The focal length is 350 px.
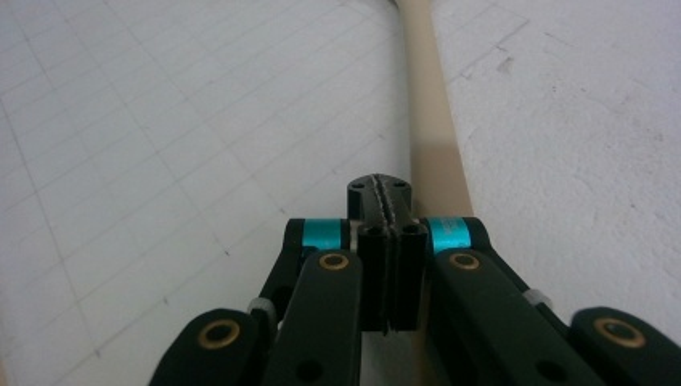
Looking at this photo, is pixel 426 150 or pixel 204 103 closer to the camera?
pixel 426 150

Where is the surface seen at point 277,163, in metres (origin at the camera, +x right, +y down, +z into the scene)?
(-0.024, -0.011, 0.135)

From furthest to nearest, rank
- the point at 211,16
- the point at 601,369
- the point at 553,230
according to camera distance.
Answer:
the point at 211,16 → the point at 553,230 → the point at 601,369

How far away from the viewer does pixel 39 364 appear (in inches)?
4.20

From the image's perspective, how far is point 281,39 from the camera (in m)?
0.173

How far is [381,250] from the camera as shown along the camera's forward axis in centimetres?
7.5

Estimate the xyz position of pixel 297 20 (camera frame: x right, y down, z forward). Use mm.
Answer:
(-22, -89, 179)

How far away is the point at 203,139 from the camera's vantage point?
0.478 feet

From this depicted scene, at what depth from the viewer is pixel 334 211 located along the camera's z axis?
121mm

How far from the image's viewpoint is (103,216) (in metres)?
0.133

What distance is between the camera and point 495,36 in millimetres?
157

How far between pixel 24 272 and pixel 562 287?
0.587 ft

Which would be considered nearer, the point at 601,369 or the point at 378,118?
the point at 601,369

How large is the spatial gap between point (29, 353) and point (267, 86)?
0.127m

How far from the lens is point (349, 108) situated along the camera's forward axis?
0.145 metres

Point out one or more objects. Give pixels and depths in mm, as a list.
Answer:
- spoon handle [434, 137]: 129 mm

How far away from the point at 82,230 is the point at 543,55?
198mm

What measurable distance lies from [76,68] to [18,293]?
12.0 cm
